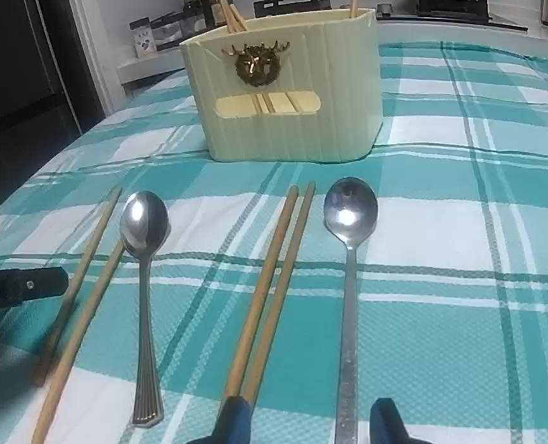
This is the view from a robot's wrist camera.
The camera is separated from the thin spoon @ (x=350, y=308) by 19.6 cm.
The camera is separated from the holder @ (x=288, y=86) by 30.8 cm.
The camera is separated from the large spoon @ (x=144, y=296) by 23.4 cm.
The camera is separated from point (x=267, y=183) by 32.3 cm.
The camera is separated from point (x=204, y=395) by 16.8 cm.
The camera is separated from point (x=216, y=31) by 38.1 cm.
